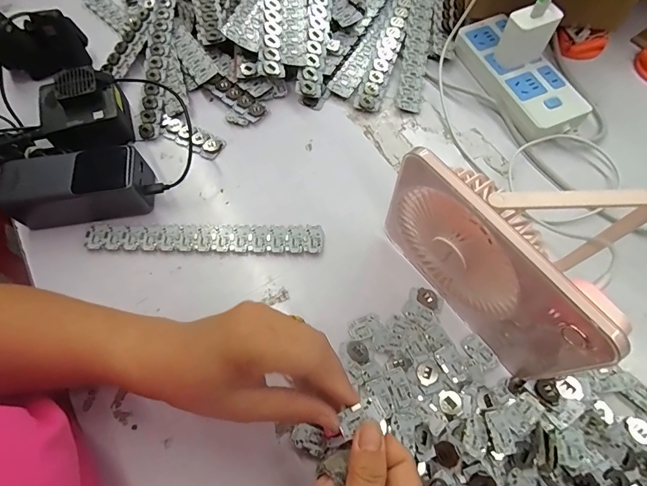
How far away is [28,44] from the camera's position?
0.451 m

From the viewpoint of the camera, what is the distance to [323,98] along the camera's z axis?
0.447m

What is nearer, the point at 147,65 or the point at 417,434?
the point at 417,434

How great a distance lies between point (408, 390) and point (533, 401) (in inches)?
3.74

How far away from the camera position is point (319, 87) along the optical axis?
1.456ft

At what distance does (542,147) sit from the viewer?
0.412 m

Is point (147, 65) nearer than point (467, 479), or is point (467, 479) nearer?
point (467, 479)

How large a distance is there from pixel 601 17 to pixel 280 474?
23.53 inches

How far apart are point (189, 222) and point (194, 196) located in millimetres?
32

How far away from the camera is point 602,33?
462 millimetres

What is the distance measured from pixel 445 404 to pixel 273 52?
40.2 cm

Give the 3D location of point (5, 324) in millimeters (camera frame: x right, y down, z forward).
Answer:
(-222, 57, 264)

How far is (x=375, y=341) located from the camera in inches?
12.99

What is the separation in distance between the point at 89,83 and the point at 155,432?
35.0cm

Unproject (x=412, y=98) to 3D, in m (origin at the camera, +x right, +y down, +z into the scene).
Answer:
(0.103, -0.168, 0.439)

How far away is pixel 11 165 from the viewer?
36.7 cm

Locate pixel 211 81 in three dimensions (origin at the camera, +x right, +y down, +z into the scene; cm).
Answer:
(-13.2, -19.1, 44.6)

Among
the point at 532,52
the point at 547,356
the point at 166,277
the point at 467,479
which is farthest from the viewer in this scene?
the point at 532,52

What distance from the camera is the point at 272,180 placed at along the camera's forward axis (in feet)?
1.359

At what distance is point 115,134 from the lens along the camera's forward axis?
407 millimetres

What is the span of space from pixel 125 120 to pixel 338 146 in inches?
9.25

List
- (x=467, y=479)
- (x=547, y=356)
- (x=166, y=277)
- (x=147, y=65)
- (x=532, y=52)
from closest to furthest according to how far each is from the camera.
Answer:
(x=467, y=479) → (x=547, y=356) → (x=166, y=277) → (x=532, y=52) → (x=147, y=65)

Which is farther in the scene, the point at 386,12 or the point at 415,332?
the point at 386,12
